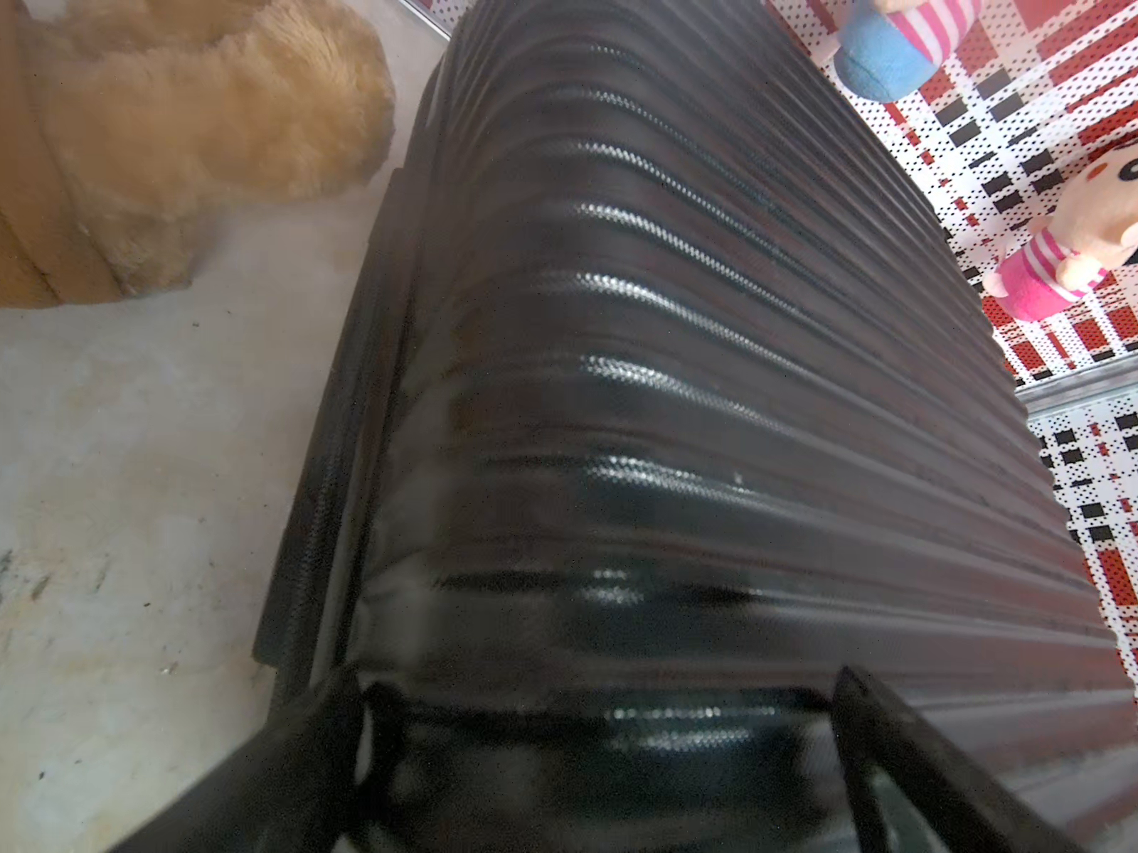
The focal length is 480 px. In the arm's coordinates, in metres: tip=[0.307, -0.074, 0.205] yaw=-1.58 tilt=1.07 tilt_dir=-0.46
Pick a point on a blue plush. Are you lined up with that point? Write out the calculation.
Blue plush: at (883, 66)
Spot straight below the gripper: (592, 692)
Error right in the image ≈ 0.222 m
Error up in the image ≈ 0.357 m
Image right, in the arm's axes = (cos(yaw), sin(yaw)) = (cos(-1.58), sin(-1.58)) = (-0.009, -1.000)
Image up, in the arm's axes = (-sin(yaw), cos(yaw)) = (1.000, -0.009)
Move = error right × image right + error up × image up = 0.222 × (-0.009, -1.000) + 0.357 × (1.000, -0.009) = (0.355, -0.225) m
Target = tip + move = (0.307, -0.074) + (0.355, -0.225) = (0.662, -0.299) m
Length of the move = √(0.355² + (-0.225)²) = 0.420 m
Lined up (within 0.02 m)? 0.420 ≥ 0.02, so no
